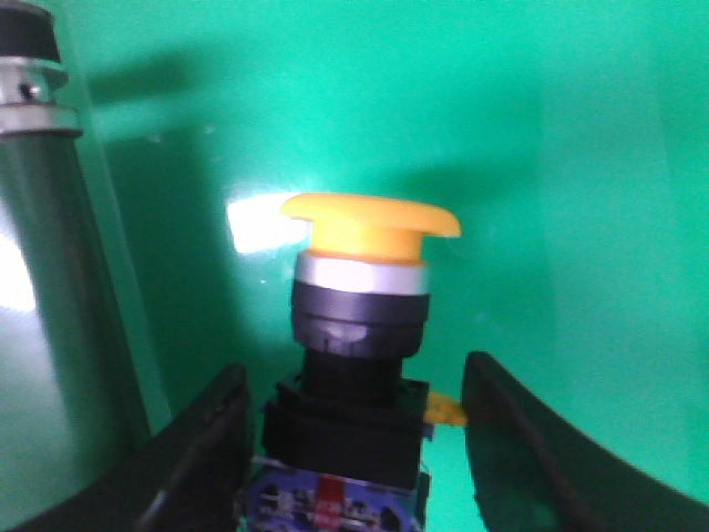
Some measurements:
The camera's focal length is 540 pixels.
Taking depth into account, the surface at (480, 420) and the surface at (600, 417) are 10.0 cm apart.
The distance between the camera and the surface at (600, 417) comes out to 18.0 cm.
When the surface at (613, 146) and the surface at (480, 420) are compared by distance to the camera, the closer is the surface at (480, 420).
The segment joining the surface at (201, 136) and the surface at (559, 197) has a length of 11.5 cm.
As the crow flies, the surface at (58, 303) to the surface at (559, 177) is 14.3 cm.
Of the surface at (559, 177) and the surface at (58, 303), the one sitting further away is the surface at (559, 177).
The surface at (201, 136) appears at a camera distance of 17.3 cm.
